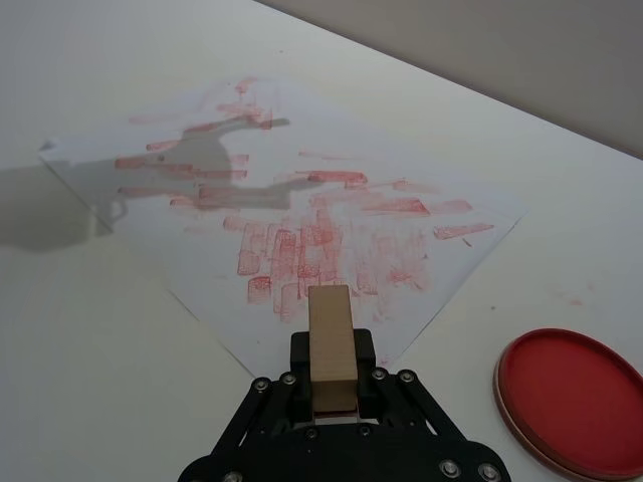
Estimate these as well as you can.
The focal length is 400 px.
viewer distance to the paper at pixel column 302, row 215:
0.25 m
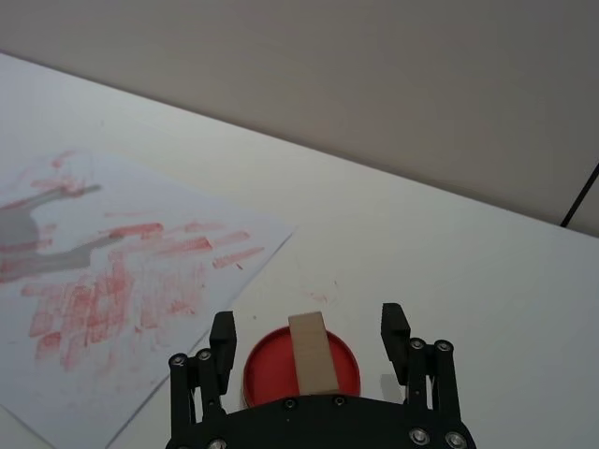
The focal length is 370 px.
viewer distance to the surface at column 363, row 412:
0.11 m
